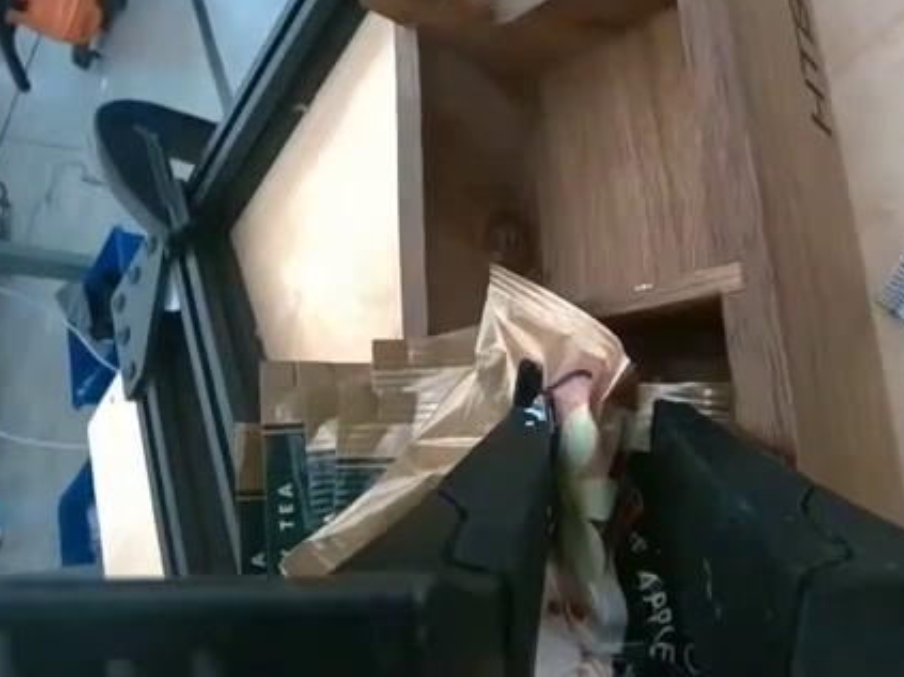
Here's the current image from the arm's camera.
Seen from the wrist camera, the crumpled tea sachet at pixel (563, 361) is offset from the fingertips by 5 mm to the left.
The TCP, moving up or down in the tool frame to center on the crumpled tea sachet at pixel (563, 361), needs to go 11 mm up.
The crumpled tea sachet at pixel (563, 361) is at a depth of 104 mm.
